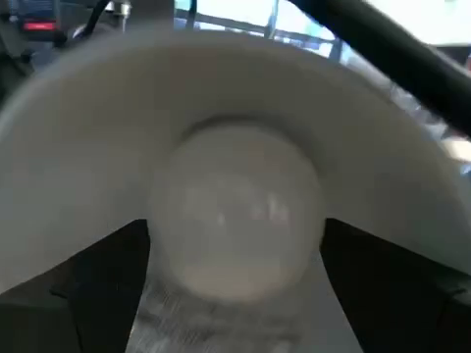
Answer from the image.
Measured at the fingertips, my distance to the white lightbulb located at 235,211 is 0.9cm.
